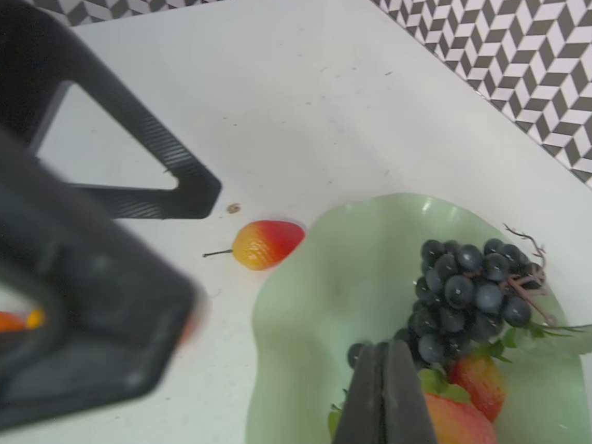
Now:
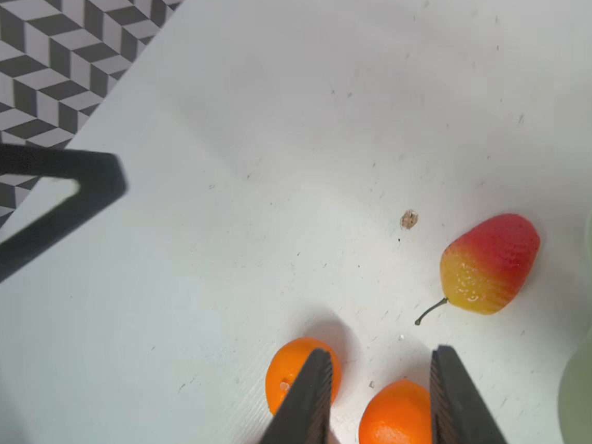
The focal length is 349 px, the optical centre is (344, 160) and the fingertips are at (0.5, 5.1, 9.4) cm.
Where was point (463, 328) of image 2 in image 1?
[231, 270]
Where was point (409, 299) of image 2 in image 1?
[207, 243]
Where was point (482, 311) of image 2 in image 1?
[250, 266]
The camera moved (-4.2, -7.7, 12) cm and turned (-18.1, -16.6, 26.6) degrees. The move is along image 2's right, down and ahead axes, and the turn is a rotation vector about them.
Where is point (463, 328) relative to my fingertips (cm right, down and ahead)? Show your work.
Match in image 1: (231, 270)
Lens distortion: small
Corrected for the turn = (231, 270) rotated by (18.1, 16.6, -26.6) degrees = (368, 171)
Parallax in y = 171 - 328 = -157 px
Pixels from centre = 171 - 160 = 11 px
Depth = (focal length · move down - pixels from centre · move ahead) / parallax = (349 · (-7.7) - 11 · 12) / (-157) = (-2687.3 - 132) / (-157) = -2819.3 / (-157) = 18.0 cm
Right of the camera ≈ 6.1 cm
Down from the camera ≈ 8.1 cm
Offset = (right, down, depth) - fingertips = (6.1, 8.1, 18.0) - (0.5, 5.1, 9.4) = (5.6, 3.0, 8.6) cm
Is that point where the fingertips would close? no
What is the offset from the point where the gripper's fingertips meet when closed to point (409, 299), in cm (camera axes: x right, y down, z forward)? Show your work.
Match in image 1: (207, 243)
Lens distortion: small
Corrected for the turn = (207, 243) rotated by (18.1, 16.6, -26.6) degrees = (337, 158)
Parallax in y = 158 - 299 = -141 px
Pixels from centre = 158 - 160 = -2 px
Depth = (focal length · move down - pixels from centre · move ahead) / parallax = (349 · (-7.7) - (-2) · 12) / (-141) = (-2687.3 - (-24)) / (-141) = -2663.3 / (-141) = 18.9 cm
Right of the camera ≈ 3.5 cm
Down from the camera ≈ 7.0 cm
Offset = (right, down, depth) - fingertips = (3.5, 7.0, 18.9) - (0.5, 5.1, 9.4) = (3.0, 1.9, 9.5) cm
Is that point where the fingertips would close? no
